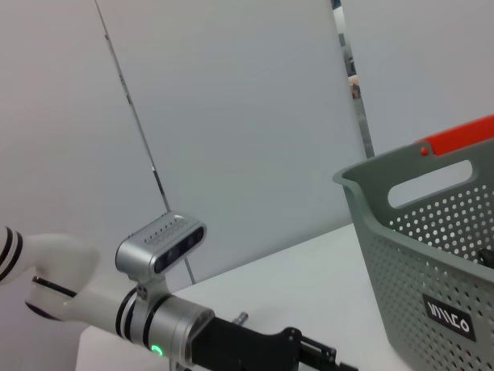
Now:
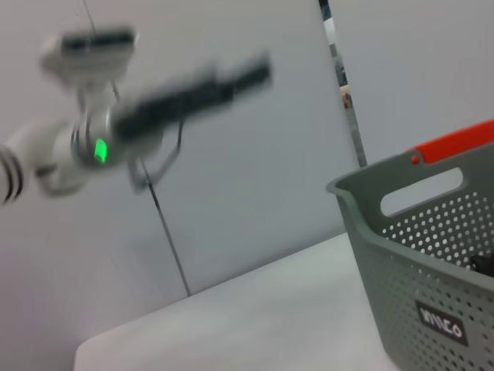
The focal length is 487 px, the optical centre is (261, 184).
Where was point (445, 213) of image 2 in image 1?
[454, 206]
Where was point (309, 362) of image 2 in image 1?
hidden
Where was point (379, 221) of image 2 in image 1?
[386, 213]
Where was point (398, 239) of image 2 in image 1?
[405, 231]
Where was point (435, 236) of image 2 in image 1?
[443, 229]
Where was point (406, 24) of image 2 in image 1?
[417, 13]
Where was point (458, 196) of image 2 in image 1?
[466, 189]
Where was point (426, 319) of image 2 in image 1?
[433, 313]
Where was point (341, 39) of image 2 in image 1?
[350, 27]
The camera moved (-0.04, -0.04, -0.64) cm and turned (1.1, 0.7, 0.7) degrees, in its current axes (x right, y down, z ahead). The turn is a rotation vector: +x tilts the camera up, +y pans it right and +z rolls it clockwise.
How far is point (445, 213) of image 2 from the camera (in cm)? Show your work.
In image 1: (454, 206)
Lens distortion: small
With the camera's turn undone = (454, 206) rotated by (-1.1, -0.7, -0.7) degrees = (448, 213)
Parallax in x = 448 − 445 = 3 px, too small to triangulate
Estimated depth ≈ 57.6 cm
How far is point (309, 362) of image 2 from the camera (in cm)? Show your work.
In image 1: hidden, so can't triangulate
Estimated depth ≈ 56.1 cm
